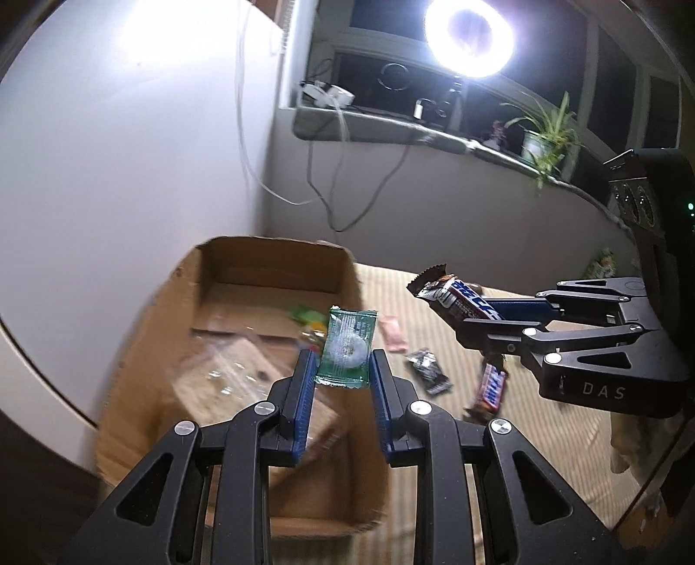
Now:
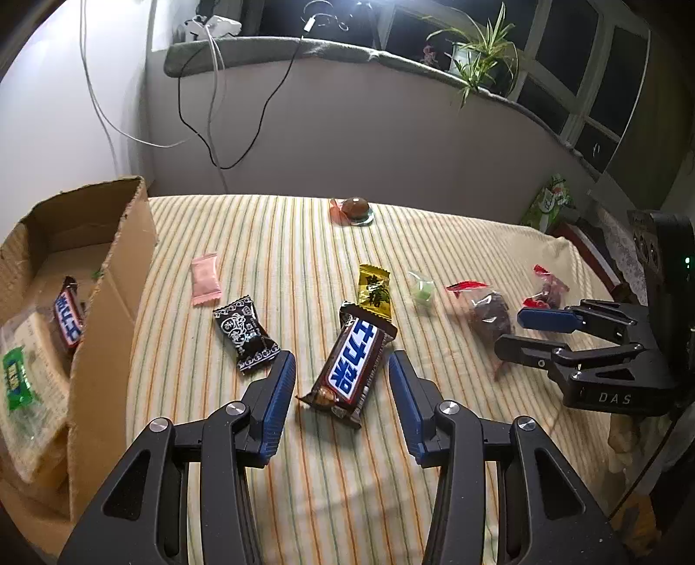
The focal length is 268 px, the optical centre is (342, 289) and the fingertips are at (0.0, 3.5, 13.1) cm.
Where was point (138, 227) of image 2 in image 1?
[354, 289]
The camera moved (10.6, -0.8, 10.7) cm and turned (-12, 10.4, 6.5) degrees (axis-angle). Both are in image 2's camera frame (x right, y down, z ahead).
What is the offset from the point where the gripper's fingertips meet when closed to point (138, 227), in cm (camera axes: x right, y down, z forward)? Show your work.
Same point in image 1: (354, 289)
Lens distortion: too large to triangulate
Depth: about 14.6 cm
Right of the camera: about -14.6 cm
Down from the camera: about -4.4 cm
Offset = (right, down, depth) - fingertips = (-14.6, -4.4, 14.6) - (0.0, 3.5, 13.1) = (-14.6, -7.9, 1.5) cm
Would the fingertips close on that exact spot? no
